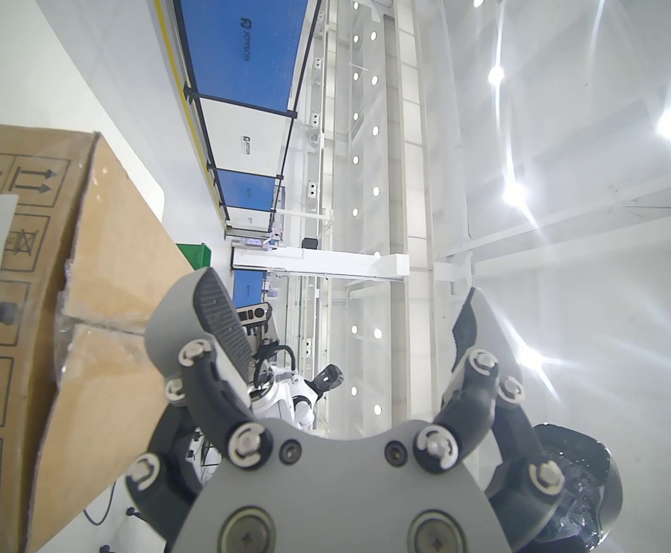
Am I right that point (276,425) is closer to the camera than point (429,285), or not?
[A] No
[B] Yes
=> B
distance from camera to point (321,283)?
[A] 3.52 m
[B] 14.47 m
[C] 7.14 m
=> C
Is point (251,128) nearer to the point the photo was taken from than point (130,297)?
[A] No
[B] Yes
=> A
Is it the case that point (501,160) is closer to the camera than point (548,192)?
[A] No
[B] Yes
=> A
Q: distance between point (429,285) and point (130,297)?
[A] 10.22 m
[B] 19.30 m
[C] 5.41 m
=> C
